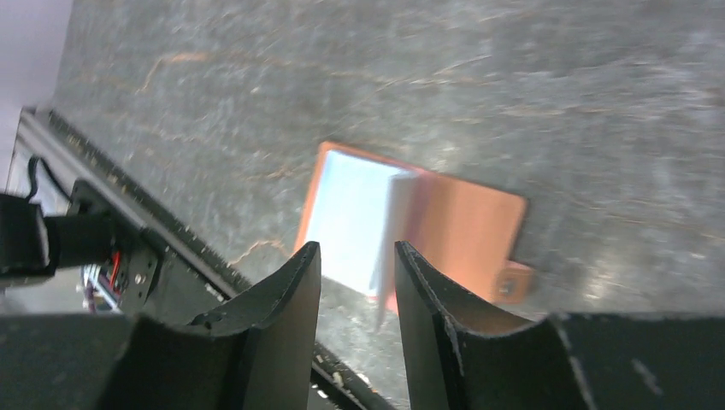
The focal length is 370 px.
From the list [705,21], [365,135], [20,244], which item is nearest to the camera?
[705,21]

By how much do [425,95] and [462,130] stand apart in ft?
0.122

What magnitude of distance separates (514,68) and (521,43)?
0.050ft

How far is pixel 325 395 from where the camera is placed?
30.6 centimetres

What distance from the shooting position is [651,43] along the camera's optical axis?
19.7 centimetres

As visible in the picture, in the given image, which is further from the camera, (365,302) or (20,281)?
(20,281)

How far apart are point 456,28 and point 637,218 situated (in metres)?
0.161

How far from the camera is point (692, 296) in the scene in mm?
191

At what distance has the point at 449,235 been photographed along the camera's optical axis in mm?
247

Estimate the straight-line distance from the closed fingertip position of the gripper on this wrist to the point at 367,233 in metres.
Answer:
0.120

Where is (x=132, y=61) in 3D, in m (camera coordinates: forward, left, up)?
(0.429, 0.268, 0.171)

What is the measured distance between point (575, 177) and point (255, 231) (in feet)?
0.847

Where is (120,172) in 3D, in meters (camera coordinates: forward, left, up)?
(0.446, 0.292, 0.042)

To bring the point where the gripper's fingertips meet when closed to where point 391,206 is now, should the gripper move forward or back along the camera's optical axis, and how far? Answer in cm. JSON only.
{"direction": "forward", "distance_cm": 11.2}

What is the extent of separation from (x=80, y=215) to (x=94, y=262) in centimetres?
5.5

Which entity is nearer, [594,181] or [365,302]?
[594,181]

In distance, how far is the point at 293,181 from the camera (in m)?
0.316

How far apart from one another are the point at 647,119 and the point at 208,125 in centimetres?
35.2

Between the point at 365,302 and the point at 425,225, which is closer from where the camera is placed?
the point at 425,225

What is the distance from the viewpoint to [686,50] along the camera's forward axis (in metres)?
0.190

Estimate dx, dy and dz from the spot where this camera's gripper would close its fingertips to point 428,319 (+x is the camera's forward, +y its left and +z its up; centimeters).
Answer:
(-7.3, -1.5, -0.6)

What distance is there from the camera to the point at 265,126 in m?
0.330

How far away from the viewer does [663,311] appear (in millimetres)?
197

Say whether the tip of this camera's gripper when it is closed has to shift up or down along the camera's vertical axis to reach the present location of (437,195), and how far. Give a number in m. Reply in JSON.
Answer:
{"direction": "up", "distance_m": 0.025}

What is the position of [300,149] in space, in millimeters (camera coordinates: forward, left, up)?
(312, 51, 48)

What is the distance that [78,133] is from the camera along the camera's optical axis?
1.615 feet

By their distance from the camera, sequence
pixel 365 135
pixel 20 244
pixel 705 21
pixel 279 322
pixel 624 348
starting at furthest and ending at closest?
pixel 20 244
pixel 365 135
pixel 705 21
pixel 279 322
pixel 624 348
